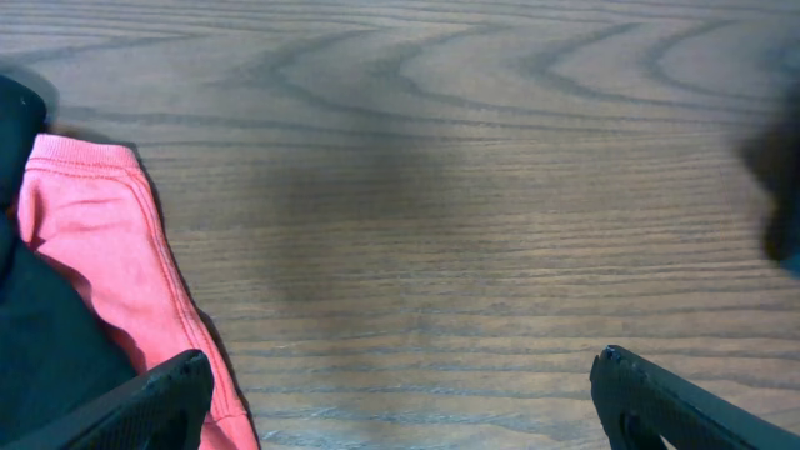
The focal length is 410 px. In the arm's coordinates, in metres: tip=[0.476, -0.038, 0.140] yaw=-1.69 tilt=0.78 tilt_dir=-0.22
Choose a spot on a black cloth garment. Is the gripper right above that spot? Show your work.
Black cloth garment: at (63, 363)
Where the gripper would land: (376, 365)
Gap right in the image ≈ -0.159 m
Gap up in the image ≈ -0.001 m
Image right, in the arm's axes = (cos(yaw), sin(yaw)) = (cos(-1.69), sin(-1.69)) = (-0.119, -0.993)
Image up, in the arm's axes = (-sin(yaw), cos(yaw)) = (0.993, -0.119)
Move = gap right * image right + gap up * image up = -0.159 * (-0.119, -0.993) + (-0.001) * (0.993, -0.119) = (0.018, 0.158) m
New position = tip + move = (0.476, -0.038) + (0.018, 0.158) = (0.494, 0.120) m
Distance to move = sqrt(0.018^2 + 0.158^2) = 0.159 m
Lined up (within 0.02 m)? 0.159 >= 0.02, so no
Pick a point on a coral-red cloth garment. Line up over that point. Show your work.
Coral-red cloth garment: at (88, 213)
Where the gripper would land: (376, 365)
Gap right in the image ≈ -0.170 m
Gap up in the image ≈ 0.081 m
Image right, in the arm's axes = (cos(yaw), sin(yaw)) = (cos(-1.69), sin(-1.69)) = (-0.119, -0.993)
Image up, in the arm's axes = (-sin(yaw), cos(yaw)) = (0.993, -0.119)
Move = gap right * image right + gap up * image up = -0.170 * (-0.119, -0.993) + 0.081 * (0.993, -0.119) = (0.101, 0.159) m
New position = tip + move = (0.476, -0.038) + (0.101, 0.159) = (0.577, 0.121) m
Distance to move = sqrt(0.101^2 + 0.159^2) = 0.188 m
Lined up before the move (within 0.02 m)? 0.188 >= 0.02, so no
